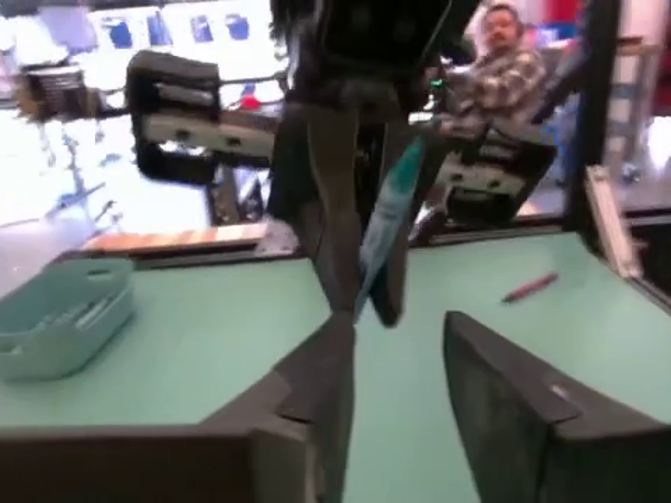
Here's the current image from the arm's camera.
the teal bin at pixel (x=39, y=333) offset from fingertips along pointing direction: 9.7 inches
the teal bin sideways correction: 11.3 inches left
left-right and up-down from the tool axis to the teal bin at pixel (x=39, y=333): 11.3 inches left, 5.6 inches down
